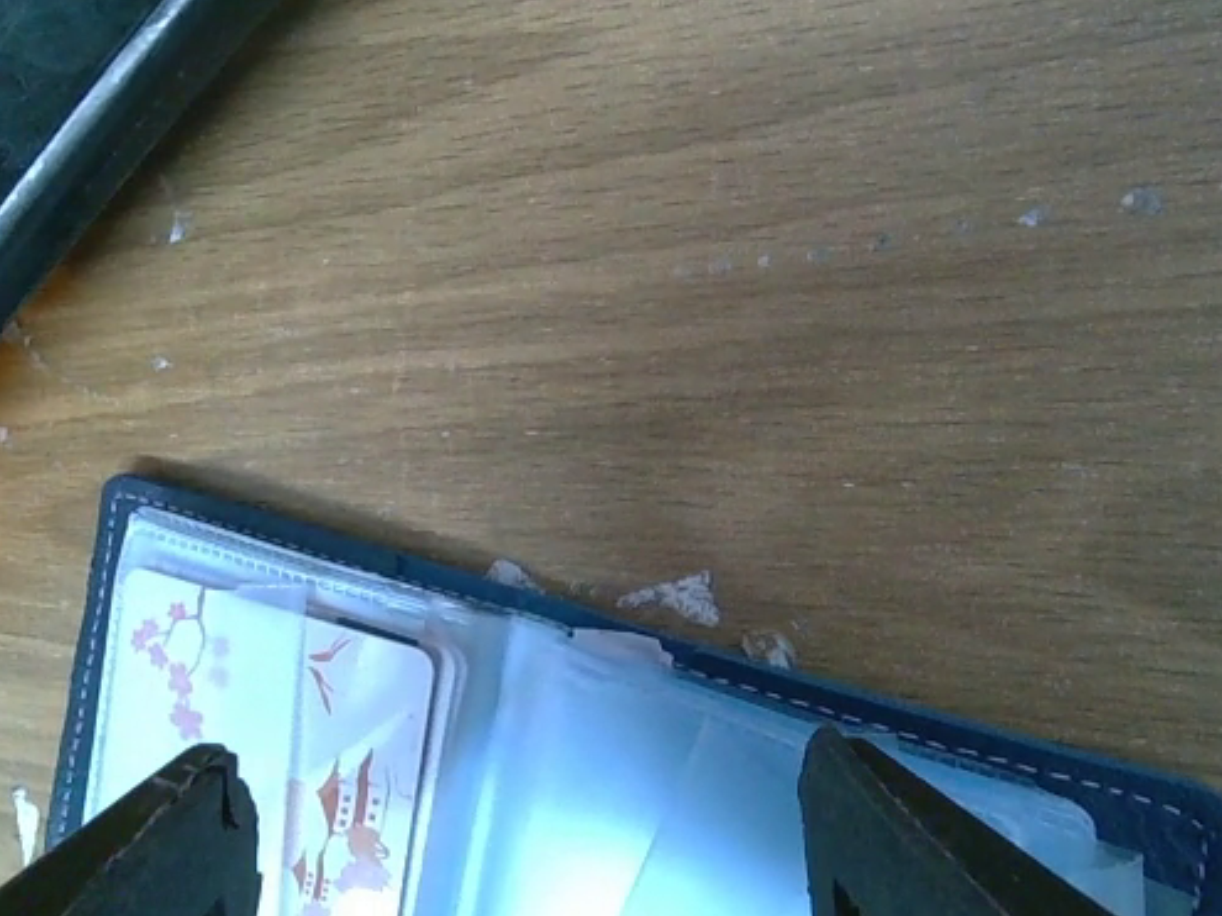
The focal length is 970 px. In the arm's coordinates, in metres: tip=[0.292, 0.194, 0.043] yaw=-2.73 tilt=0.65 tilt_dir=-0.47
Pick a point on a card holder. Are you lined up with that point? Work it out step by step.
Card holder: pixel (578, 875)
Going straight down, the gripper lands at: (603, 748)
Offset right in the picture ≈ -0.005 m
Offset up in the picture ≈ -0.016 m
Picture right, in the arm's axes = (cos(yaw), sin(yaw)) = (cos(-2.73), sin(-2.73)) = (-0.916, -0.400)
Picture up, in the arm's axes = (-sin(yaw), cos(yaw)) = (0.400, -0.916)
Move = offset right · picture right + offset up · picture up = -0.005 · (-0.916, -0.400) + (-0.016) · (0.400, -0.916) = (-0.002, 0.017) m
New position = tip + move = (0.292, 0.194) + (-0.002, 0.017) = (0.290, 0.211) m
Length of the move = √((-0.002)² + 0.017²) = 0.017 m
Lined up (within 0.02 m)? 0.017 < 0.02, so yes
